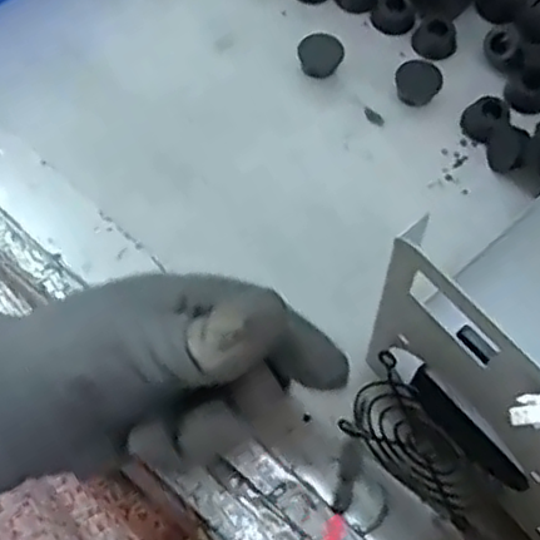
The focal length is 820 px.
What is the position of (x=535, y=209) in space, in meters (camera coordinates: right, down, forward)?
(0.120, -0.027, 0.373)

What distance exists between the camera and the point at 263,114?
0.442 meters

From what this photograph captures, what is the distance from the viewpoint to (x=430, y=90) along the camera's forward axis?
436mm

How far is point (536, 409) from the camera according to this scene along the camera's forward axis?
199mm

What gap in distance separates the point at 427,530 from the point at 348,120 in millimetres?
213

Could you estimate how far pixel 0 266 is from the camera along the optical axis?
396 millimetres

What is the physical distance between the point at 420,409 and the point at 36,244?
0.668ft

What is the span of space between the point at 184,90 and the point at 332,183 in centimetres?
9.9

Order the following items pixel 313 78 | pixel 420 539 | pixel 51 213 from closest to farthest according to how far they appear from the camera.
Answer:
pixel 420 539 < pixel 51 213 < pixel 313 78

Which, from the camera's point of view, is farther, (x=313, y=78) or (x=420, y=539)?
(x=313, y=78)

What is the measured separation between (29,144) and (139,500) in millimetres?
201

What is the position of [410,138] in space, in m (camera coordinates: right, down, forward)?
(0.074, -0.070, 0.435)

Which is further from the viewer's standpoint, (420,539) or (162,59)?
(162,59)

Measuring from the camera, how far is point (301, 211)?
416mm

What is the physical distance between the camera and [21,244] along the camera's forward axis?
1.316 feet

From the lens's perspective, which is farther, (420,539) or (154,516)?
(154,516)

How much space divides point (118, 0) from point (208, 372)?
27.9cm

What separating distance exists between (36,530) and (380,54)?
12.53 inches

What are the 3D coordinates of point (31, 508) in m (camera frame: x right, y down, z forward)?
(-0.125, 0.125, 0.428)

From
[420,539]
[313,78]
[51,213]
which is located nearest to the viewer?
[420,539]

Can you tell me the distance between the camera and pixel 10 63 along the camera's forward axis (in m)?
0.451

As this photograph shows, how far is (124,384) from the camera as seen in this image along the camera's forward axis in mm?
293

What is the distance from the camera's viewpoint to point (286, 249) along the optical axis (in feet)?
1.344
